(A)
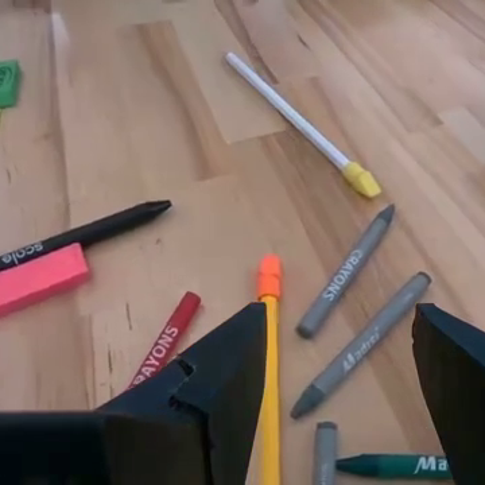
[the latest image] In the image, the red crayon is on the left.
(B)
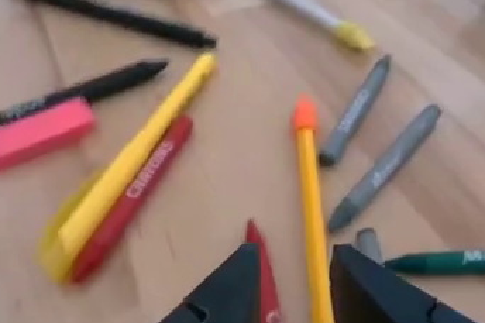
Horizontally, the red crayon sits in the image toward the left.
